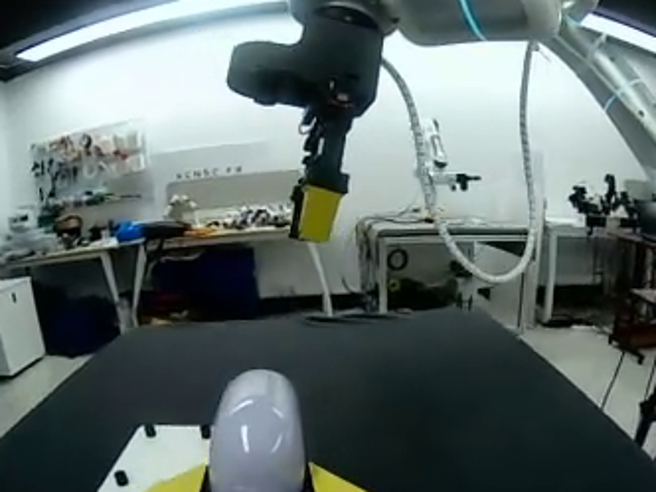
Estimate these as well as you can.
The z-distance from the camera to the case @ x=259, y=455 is 8.2 centimetres.
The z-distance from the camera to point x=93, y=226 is 311.0 centimetres.
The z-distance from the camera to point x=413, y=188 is 312.6 centimetres.
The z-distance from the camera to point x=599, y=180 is 312.5 centimetres.
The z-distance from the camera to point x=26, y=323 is 227.0 centimetres.
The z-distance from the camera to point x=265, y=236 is 261.8 centimetres.
